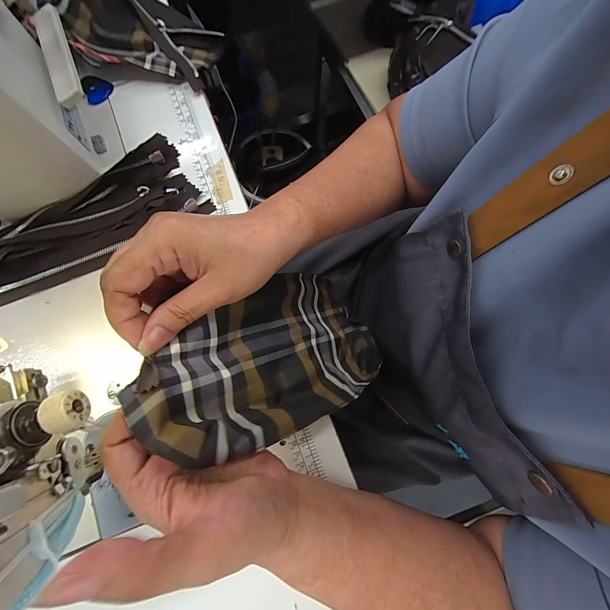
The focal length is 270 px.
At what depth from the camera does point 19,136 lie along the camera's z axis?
0.742 feet

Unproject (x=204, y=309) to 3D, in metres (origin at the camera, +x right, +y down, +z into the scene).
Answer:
(-0.066, 0.003, 0.176)

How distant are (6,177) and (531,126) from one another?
0.418 m

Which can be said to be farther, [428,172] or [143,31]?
[143,31]

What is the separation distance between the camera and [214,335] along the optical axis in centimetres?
19.5

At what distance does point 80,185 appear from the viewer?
285 millimetres

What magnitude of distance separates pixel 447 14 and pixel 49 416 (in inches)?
35.68

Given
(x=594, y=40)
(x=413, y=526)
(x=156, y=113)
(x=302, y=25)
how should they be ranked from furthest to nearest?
(x=302, y=25), (x=156, y=113), (x=413, y=526), (x=594, y=40)

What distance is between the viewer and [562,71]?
0.442 ft

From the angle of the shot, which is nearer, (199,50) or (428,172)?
(428,172)

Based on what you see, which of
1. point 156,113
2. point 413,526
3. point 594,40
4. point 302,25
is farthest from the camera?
point 302,25

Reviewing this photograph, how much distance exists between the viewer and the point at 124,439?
156mm

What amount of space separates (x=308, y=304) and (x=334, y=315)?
0.152ft

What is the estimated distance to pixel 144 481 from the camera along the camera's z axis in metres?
0.149

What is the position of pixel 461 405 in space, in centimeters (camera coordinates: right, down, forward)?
(12.2, 7.8, 20.7)

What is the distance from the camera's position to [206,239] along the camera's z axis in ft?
0.513

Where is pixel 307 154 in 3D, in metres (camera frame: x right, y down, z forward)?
(0.008, -0.464, 0.820)

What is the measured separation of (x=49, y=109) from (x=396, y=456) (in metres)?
0.572

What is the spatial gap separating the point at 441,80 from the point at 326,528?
0.361m

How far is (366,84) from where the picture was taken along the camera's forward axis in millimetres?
673

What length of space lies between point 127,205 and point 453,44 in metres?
0.755

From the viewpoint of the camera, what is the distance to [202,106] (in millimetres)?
313

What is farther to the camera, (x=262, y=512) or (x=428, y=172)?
(x=428, y=172)
